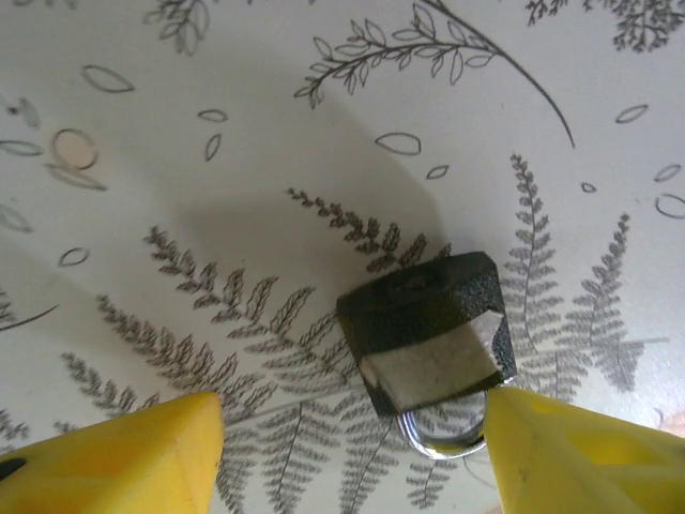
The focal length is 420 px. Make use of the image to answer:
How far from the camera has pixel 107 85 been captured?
0.071 metres

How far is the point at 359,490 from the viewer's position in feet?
0.380

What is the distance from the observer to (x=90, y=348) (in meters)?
0.092

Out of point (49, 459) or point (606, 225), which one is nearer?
point (49, 459)

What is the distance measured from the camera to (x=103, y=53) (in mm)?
69

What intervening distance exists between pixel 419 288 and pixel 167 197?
0.169ft

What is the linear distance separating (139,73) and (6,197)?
0.117 feet

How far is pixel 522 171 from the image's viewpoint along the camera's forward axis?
81 millimetres

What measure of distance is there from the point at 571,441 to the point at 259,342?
2.50 inches

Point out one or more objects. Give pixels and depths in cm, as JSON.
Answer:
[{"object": "key", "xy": [423, 327], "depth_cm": 8.0}]

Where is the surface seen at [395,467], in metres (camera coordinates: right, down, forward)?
(0.013, 0.057, 0.113)

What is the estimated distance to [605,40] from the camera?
0.237 ft

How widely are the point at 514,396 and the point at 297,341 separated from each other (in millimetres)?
47

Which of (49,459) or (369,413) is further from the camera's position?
(369,413)

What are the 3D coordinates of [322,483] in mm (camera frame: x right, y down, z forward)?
(-6, 62, 114)

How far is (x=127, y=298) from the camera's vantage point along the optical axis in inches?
3.44

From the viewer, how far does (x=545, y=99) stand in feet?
0.248
